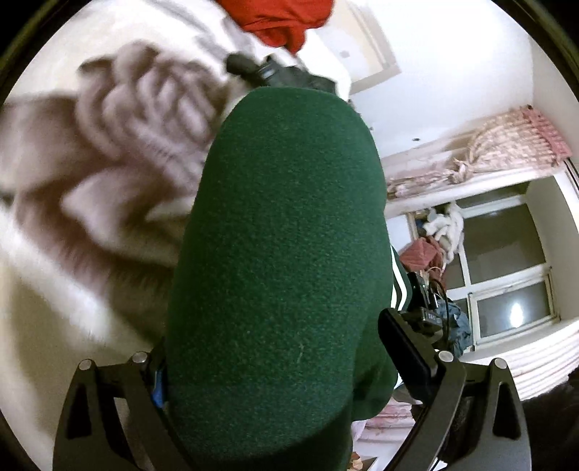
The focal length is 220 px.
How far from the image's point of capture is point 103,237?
0.411 ft

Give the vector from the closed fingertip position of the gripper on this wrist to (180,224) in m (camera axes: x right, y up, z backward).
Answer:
(-0.105, 0.056, -0.063)

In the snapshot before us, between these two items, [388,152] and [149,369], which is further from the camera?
[388,152]

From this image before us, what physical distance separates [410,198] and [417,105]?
655 millimetres

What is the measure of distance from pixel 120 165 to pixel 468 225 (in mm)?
2282

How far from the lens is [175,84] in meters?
0.20

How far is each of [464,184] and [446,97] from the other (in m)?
0.61

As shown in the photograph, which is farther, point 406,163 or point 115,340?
point 406,163

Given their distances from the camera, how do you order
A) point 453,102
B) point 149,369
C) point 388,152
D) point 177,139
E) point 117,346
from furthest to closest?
point 388,152 → point 453,102 → point 177,139 → point 117,346 → point 149,369

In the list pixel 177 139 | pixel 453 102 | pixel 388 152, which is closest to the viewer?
pixel 177 139

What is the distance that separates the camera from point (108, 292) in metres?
0.12

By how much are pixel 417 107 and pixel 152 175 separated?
1.60 meters

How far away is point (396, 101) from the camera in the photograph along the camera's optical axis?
3.574ft

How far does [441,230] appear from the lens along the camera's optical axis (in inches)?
54.34

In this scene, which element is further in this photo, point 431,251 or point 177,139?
point 431,251

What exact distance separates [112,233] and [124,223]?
0.57 inches

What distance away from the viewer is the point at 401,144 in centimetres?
142.5

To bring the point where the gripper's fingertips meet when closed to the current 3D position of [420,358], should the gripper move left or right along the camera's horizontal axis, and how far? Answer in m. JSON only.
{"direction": "right", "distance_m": 0.050}

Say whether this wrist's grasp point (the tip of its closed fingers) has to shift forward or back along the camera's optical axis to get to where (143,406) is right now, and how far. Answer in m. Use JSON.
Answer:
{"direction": "back", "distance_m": 0.090}

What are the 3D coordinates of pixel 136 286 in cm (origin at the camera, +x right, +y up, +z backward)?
(-12.2, -3.1, -14.4)

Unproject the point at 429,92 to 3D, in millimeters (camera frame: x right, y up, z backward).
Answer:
(884, 990, -963)

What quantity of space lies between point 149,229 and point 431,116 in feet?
5.69

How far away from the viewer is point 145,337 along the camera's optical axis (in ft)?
0.46

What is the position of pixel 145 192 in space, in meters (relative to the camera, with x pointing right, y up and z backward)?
(-0.130, 0.049, -0.164)

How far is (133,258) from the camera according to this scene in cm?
14.6

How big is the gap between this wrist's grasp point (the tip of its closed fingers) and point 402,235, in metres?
1.46

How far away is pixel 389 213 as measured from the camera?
138.1 centimetres
